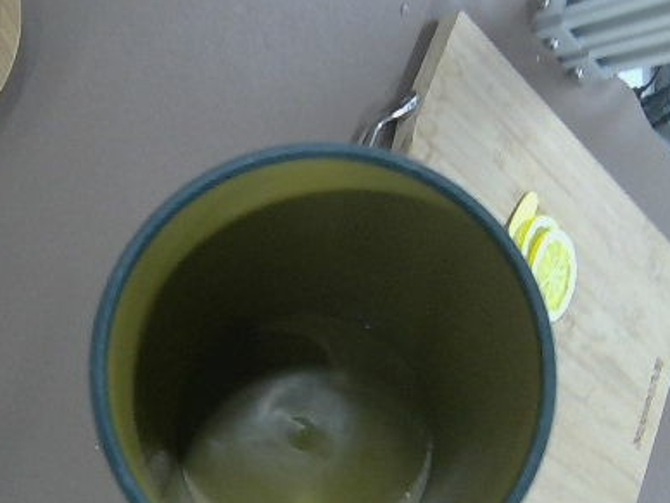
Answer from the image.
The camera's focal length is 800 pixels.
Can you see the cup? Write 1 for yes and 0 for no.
1
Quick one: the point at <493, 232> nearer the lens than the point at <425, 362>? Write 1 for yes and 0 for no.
1
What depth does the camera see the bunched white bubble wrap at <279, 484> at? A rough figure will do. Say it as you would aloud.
No bunched white bubble wrap visible
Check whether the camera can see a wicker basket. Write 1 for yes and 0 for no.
0
